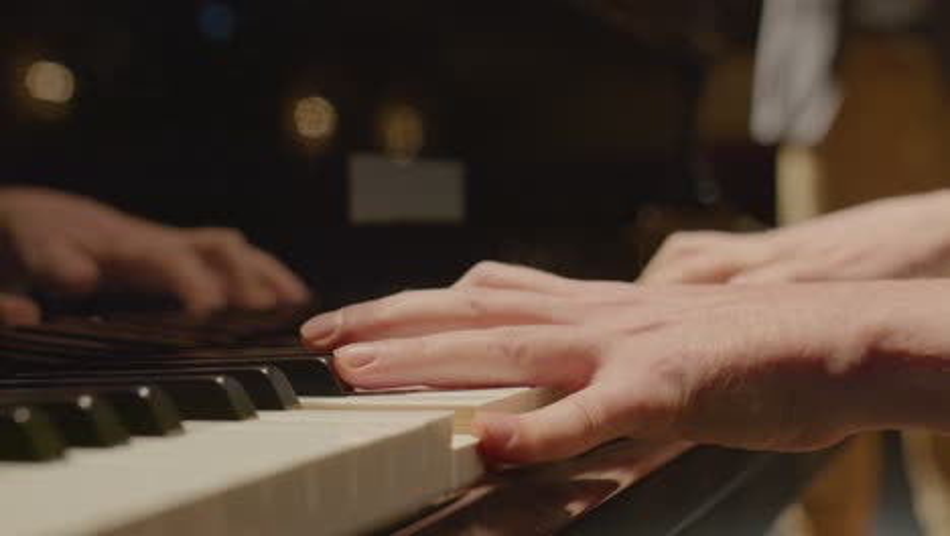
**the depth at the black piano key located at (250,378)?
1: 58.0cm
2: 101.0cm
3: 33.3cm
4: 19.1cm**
1

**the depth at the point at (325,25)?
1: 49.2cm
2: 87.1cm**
2

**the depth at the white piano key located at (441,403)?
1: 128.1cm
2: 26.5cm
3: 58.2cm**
3

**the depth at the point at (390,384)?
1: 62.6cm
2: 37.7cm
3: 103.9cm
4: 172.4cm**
1

